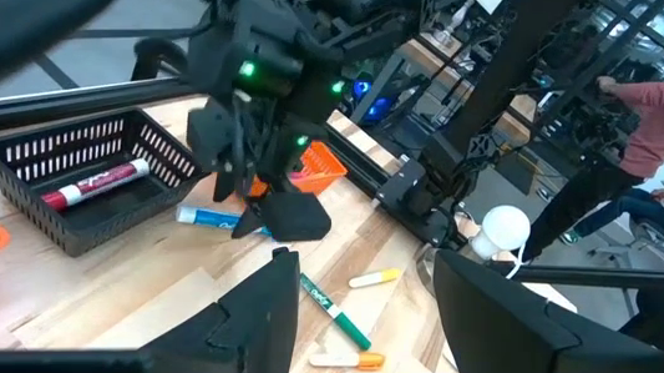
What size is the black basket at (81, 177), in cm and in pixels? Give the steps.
Physical size ~ 14.9 cm
Edge pixels: (15, 206), (164, 128)
Apparent size = sqrt((164 - 15)**2 + (206 - 128)**2) = 168 px
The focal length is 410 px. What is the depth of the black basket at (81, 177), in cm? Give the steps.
Distance = focal length * physical size / apparent size = 410 * 14.9 / 168 = 36.4 cm
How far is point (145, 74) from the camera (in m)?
0.593
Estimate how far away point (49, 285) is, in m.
0.309
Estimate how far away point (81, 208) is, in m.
0.368
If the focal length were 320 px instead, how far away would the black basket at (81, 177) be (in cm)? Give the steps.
Distance = focal length * physical size / apparent size = 320 * 14.9 / 168 = 28.4 cm
